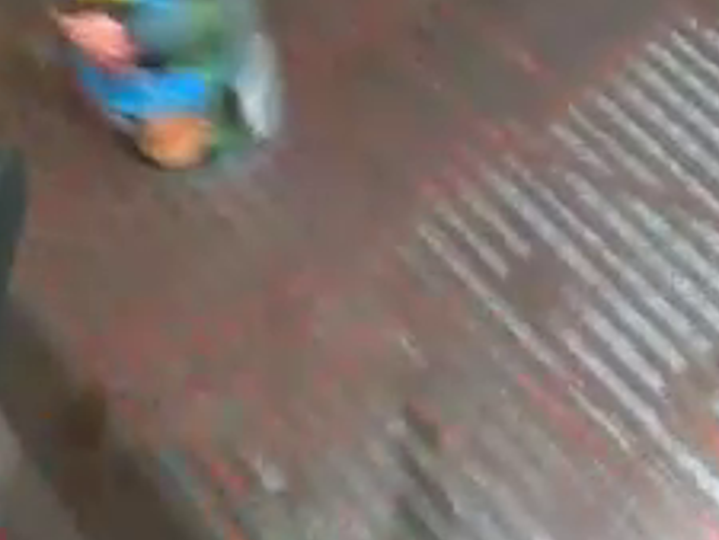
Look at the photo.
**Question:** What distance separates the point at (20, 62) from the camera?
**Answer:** The camera is 40 centimeters from the point at (20, 62).

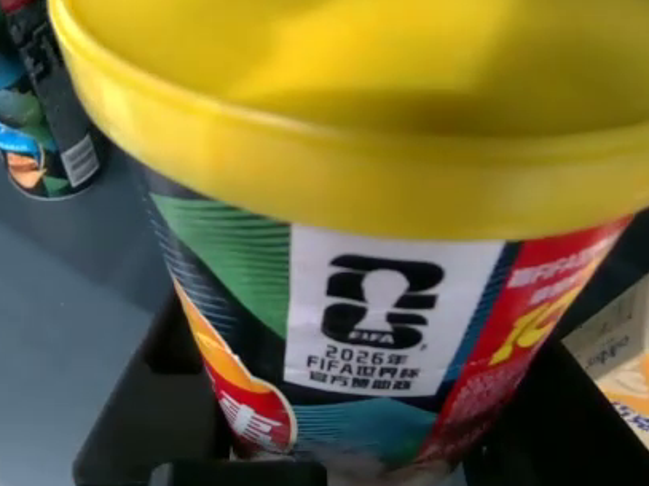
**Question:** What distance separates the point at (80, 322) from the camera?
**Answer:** The camera is 30 centimeters from the point at (80, 322).

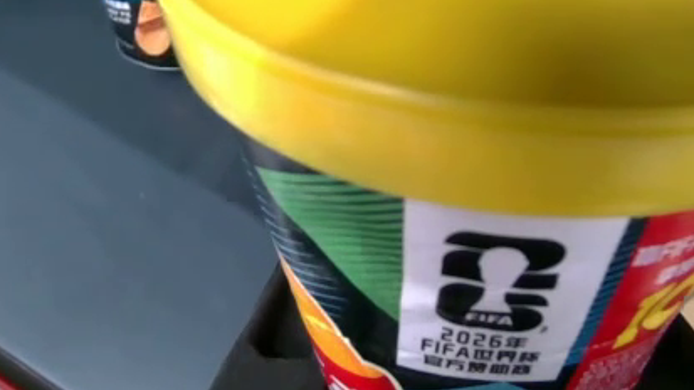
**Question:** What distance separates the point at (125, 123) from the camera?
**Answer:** The camera is 33 centimeters from the point at (125, 123).

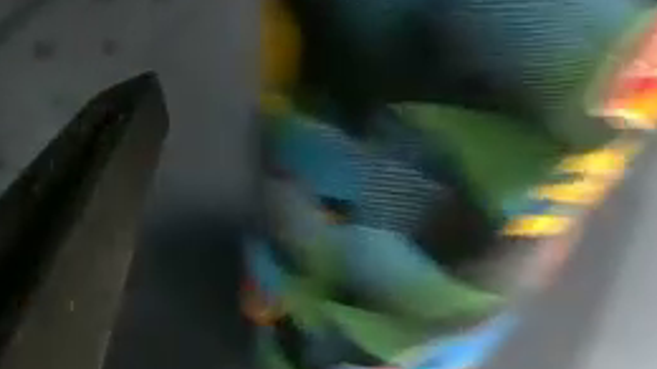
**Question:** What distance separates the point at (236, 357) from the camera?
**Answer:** The camera is 23 centimeters from the point at (236, 357).

